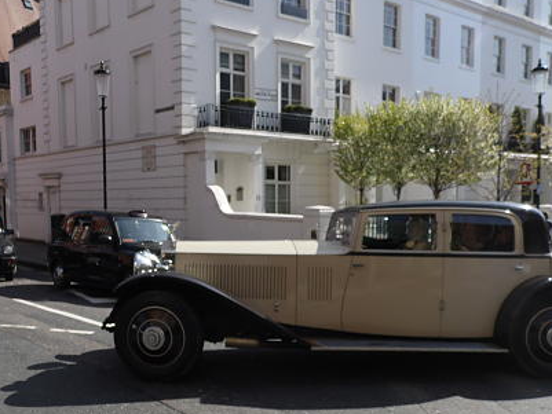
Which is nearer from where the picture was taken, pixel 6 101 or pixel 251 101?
pixel 251 101

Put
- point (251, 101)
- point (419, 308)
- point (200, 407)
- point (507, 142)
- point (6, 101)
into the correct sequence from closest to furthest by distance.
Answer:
point (200, 407) → point (419, 308) → point (251, 101) → point (507, 142) → point (6, 101)

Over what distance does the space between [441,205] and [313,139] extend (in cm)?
1488

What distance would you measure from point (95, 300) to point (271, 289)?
6.19m

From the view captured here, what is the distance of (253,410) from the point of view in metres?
4.66

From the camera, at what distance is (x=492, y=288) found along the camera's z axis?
5.67 m

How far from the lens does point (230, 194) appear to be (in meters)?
19.4

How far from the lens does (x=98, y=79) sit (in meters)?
16.4

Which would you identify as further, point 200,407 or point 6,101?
point 6,101

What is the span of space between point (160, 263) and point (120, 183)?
50.4 ft

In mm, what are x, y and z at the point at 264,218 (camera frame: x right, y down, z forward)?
(-326, 327, 15680)

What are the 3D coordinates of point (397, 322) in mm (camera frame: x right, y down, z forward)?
(1187, 1147, 5523)

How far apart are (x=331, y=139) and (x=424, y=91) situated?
27.1 feet

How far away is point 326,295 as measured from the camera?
5.52 meters

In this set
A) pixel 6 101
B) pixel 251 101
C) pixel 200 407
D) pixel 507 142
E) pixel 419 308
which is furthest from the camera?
pixel 6 101

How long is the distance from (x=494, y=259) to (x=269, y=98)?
50.6ft

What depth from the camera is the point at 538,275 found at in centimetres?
574

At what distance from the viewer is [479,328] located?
18.5ft

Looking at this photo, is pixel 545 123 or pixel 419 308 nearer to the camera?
pixel 419 308

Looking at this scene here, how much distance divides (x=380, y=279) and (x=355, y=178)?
47.4 feet

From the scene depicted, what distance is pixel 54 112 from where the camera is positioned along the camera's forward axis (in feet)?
81.3

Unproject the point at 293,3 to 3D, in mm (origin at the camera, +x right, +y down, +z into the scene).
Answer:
(603, -7441, 21342)

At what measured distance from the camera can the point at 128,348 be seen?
5.33 metres
